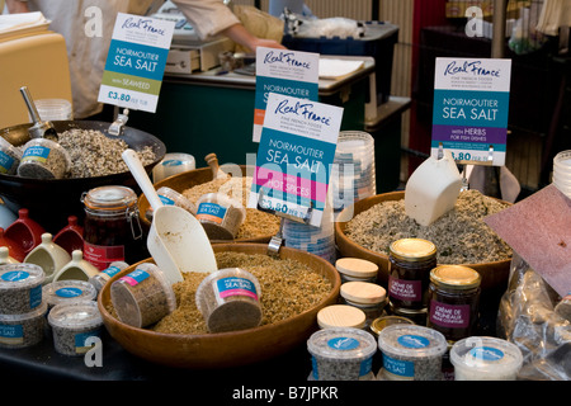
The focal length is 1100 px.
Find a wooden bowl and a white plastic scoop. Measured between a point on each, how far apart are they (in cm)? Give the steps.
Wooden bowl: at (225, 340), depth ≈ 143.9 cm
White plastic scoop: at (173, 231), depth ≈ 167.3 cm
Offset in the image plane ≈ 16.5 cm
Depth offset = 167.3 - 143.9 = 23.4 cm
Straight-line distance = sqrt(offset in the image plane^2 + depth offset^2) = sqrt(16.5^2 + 23.4^2) = 28.6 cm
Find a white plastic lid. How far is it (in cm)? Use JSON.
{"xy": [486, 355], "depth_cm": 137.5}
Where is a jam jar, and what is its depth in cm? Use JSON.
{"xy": [112, 226], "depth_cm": 174.1}
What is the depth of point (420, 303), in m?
1.529
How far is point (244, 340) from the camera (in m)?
1.446
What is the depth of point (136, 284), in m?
1.505
